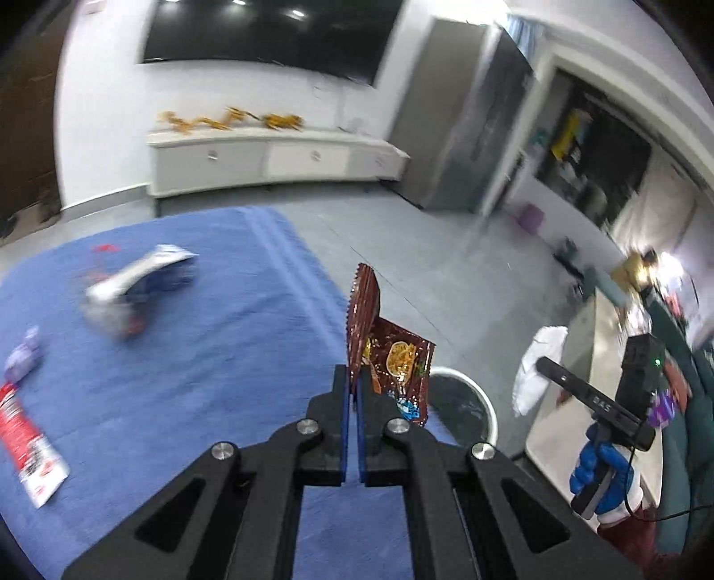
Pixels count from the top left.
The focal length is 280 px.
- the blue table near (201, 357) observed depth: 9.6 inches
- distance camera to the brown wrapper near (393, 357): 6.1 inches
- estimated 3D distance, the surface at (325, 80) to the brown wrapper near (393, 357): 76.2 inches
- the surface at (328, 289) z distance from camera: 14.5 inches
